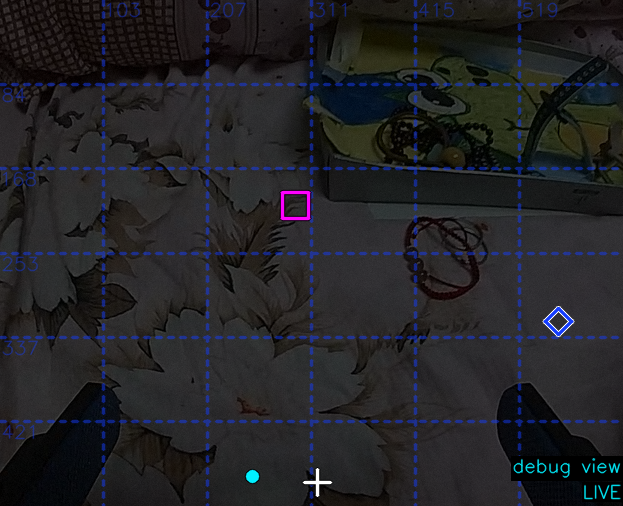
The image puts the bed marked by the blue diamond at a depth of 22.5 centimeters.
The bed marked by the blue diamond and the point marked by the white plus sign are 15.8 centimeters apart.
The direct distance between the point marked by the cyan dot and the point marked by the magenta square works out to 17.0 centimeters.
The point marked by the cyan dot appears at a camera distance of 16.5 centimeters.
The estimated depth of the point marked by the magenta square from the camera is 28.5 centimeters.
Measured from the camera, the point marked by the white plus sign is 16.5 centimeters away.
